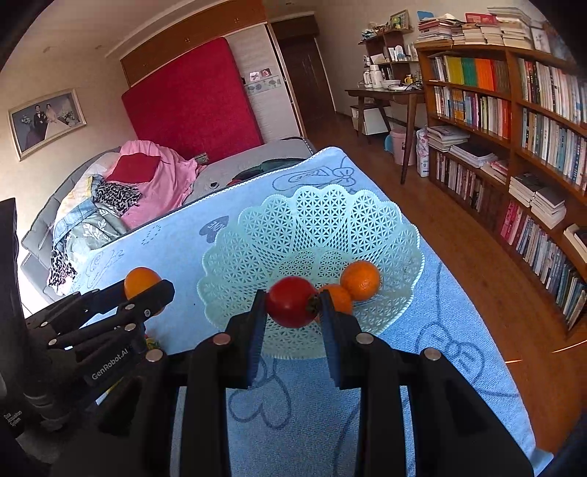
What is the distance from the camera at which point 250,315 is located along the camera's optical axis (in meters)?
0.10

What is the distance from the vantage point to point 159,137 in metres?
2.64

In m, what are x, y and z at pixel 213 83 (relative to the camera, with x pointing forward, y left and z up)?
(2.300, 1.015, 2.064)

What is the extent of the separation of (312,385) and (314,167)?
1.324 feet

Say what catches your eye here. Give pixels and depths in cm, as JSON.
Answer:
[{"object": "round red tomato", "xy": [292, 301], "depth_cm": 10.9}]

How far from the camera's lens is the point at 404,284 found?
6.70 inches

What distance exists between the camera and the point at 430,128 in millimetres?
1249

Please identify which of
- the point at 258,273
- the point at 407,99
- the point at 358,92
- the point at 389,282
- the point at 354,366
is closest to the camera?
the point at 354,366

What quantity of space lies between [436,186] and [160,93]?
349.0 centimetres

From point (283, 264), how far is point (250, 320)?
0.18m

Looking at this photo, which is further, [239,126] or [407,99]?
[239,126]

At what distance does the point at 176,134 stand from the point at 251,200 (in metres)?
3.04

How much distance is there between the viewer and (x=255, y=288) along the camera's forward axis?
246 millimetres

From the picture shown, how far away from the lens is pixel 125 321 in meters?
0.10

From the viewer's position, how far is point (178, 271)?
330 millimetres

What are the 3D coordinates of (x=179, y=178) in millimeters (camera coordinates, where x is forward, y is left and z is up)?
(1780, 984, 548)

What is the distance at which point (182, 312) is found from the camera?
0.868 ft

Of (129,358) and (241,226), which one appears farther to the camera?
(241,226)
